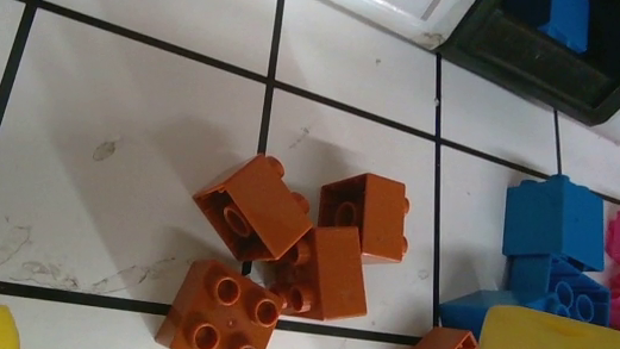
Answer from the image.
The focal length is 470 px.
Quick check: fingertips to the orange-brown brick located at [260, 219], along the approach axis, how far? Roughly 2.4 inches.
State whether the blue lego located at [553, 217] appears left or right of the gripper. Right.
Current distance from fingertips to the orange-brown lego located at [223, 316]? Roughly 2.6 inches.
distance left right from fingers to the orange-brown brick located at [260, 219]? Right 0.2 inches.
Project the fingertip-to-blue lego located at [553, 217] vector onto the approach axis: how long is it? Roughly 4.9 inches.
